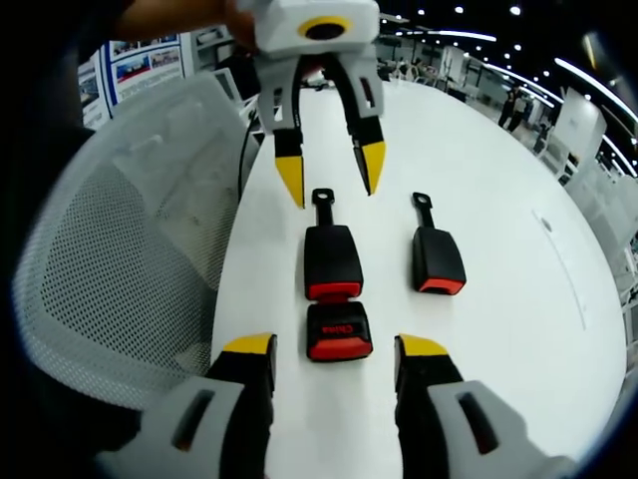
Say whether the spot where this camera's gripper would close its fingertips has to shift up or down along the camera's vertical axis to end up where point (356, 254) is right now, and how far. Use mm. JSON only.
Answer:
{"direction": "up", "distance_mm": 52}

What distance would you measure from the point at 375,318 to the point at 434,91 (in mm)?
1667

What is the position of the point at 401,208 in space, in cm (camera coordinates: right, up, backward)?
(10.0, 4.8, -26.5)

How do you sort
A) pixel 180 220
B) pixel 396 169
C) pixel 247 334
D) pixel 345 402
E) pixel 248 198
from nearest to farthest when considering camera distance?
pixel 345 402
pixel 247 334
pixel 180 220
pixel 248 198
pixel 396 169

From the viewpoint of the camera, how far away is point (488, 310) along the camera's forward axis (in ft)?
0.577

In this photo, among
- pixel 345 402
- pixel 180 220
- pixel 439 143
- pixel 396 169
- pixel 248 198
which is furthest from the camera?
pixel 439 143

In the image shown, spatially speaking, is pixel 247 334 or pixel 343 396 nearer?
pixel 343 396

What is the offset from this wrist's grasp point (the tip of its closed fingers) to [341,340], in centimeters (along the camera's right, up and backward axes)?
(0.7, -0.6, -1.2)

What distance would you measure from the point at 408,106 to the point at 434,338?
0.780 metres

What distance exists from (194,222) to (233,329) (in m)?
0.131

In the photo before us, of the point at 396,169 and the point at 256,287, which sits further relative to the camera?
the point at 396,169

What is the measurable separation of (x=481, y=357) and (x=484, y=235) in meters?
0.177

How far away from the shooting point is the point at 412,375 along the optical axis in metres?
0.067

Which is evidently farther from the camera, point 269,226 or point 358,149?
point 269,226

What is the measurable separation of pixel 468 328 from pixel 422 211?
160 millimetres

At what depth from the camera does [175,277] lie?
16.7 cm

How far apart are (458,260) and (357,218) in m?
0.127

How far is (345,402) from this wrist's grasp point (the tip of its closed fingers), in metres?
0.065

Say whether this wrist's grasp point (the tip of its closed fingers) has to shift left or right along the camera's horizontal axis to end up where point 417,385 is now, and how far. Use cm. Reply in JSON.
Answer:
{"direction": "right", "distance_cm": 3.0}

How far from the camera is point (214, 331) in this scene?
0.529 ft

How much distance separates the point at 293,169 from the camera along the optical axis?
0.500 ft

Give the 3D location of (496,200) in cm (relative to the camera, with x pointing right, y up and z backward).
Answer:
(32.8, 8.5, -30.0)

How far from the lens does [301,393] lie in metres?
0.136

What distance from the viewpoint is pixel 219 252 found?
0.231 m

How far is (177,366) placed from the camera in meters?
0.127

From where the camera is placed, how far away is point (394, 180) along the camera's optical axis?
303mm

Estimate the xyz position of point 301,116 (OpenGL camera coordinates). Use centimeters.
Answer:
(-6.3, 32.9, -46.9)
